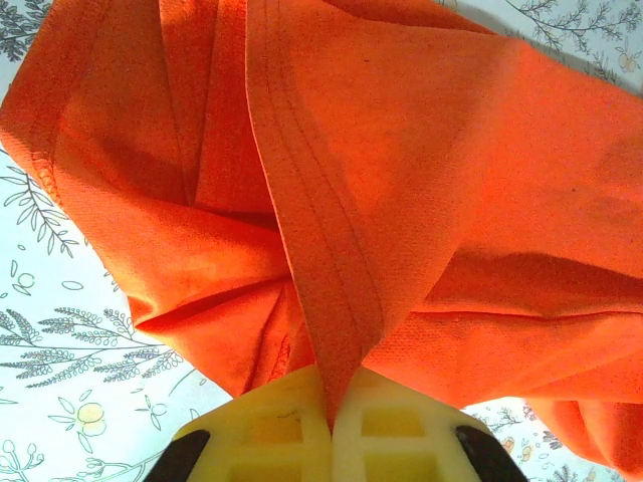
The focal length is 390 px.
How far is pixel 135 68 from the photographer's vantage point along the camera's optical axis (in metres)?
0.16

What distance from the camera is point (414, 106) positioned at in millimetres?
190

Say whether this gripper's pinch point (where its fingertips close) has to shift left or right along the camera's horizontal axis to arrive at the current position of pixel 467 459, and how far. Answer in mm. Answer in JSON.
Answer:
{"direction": "right", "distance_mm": 18}

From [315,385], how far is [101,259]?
0.377 feet

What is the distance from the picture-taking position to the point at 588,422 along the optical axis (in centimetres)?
28.4

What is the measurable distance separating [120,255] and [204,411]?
97 mm

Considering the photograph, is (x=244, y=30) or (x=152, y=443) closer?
(x=244, y=30)

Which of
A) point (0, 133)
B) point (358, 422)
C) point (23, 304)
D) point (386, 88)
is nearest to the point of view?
point (358, 422)

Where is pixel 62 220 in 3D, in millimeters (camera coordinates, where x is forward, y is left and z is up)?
(162, 109, 9)

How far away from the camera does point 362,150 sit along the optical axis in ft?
0.56

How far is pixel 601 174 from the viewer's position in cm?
25.2

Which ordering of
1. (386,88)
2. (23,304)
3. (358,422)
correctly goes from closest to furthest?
(358,422)
(23,304)
(386,88)

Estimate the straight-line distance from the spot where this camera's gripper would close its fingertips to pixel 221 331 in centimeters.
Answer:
9.3

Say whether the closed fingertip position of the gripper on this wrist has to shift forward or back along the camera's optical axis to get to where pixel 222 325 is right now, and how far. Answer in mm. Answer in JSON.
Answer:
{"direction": "forward", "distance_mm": 79}

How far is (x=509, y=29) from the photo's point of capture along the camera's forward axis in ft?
0.75

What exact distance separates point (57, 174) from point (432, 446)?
0.15m

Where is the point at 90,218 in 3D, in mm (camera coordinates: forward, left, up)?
(148, 89, 9)

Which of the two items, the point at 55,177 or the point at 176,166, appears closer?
the point at 55,177

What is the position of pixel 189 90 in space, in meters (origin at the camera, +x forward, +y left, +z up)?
(0.170, 0.059, 0.066)

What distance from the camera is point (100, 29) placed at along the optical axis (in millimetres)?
154

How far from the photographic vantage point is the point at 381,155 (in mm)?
173

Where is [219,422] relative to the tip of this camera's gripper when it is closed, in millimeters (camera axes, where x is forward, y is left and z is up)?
(-27, 20, 4)

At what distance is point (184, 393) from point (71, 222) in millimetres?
96

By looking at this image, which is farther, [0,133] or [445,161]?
[445,161]

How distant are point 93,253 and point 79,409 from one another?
0.239 feet

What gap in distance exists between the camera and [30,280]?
0.528 feet

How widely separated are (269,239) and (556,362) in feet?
0.63
